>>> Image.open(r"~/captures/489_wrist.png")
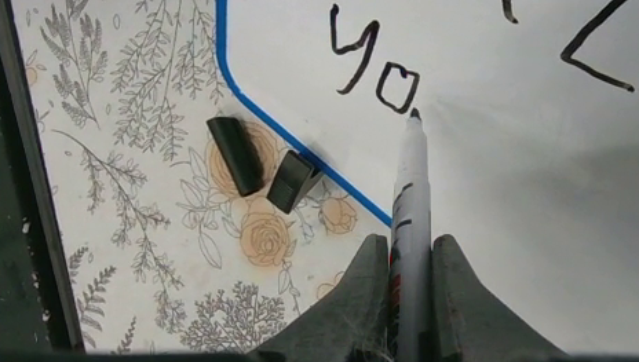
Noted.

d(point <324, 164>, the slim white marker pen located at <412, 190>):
5 in
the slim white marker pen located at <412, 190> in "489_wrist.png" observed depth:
6 in
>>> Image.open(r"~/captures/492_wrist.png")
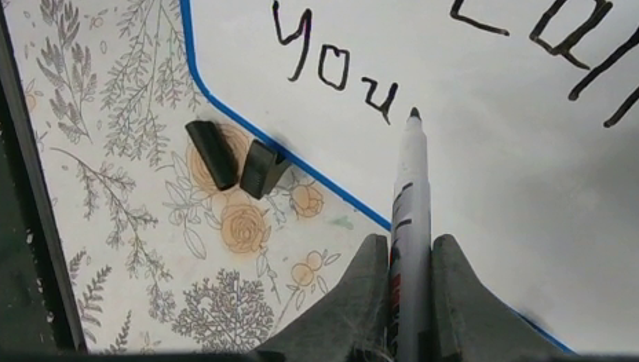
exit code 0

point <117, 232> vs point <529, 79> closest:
point <529, 79>
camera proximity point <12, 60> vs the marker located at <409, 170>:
the marker located at <409, 170>
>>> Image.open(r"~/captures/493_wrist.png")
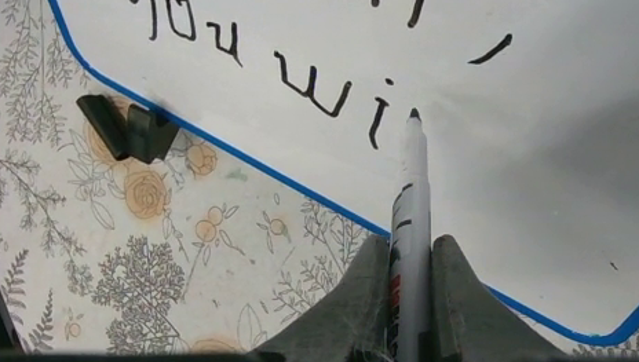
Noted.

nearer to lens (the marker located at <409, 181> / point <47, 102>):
the marker located at <409, 181>
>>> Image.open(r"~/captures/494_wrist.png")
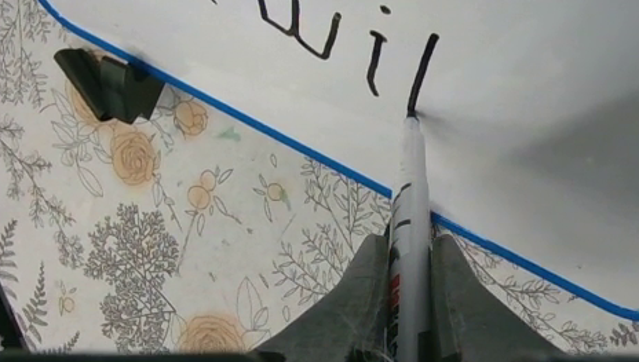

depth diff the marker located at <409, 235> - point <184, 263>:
-7 in
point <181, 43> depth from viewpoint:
10 in
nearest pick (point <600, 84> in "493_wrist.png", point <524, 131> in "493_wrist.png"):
point <600, 84> in "493_wrist.png"
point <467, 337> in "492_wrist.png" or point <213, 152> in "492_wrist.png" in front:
point <467, 337> in "492_wrist.png"
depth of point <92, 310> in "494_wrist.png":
13 in
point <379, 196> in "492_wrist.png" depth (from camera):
11 in
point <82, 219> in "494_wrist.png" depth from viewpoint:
13 in
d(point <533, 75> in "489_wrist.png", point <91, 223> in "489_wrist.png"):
10 in
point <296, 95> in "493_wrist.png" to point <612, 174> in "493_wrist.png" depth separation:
3 in
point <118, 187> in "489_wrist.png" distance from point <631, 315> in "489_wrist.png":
10 in
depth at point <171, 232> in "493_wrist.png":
14 in
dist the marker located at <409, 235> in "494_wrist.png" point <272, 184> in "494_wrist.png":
6 in
